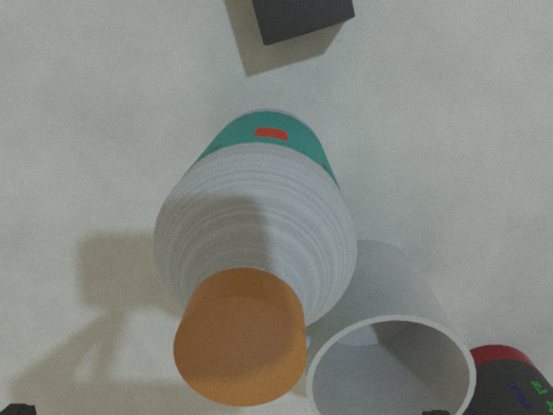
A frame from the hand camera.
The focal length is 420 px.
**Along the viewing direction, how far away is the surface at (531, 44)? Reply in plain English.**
0.225 m or so.

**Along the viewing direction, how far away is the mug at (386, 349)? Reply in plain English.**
0.279 m or so.

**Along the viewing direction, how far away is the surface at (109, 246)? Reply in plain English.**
0.271 m or so.

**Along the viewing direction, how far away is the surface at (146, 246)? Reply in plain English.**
0.270 m or so.

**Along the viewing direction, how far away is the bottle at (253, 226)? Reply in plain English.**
0.112 m or so.

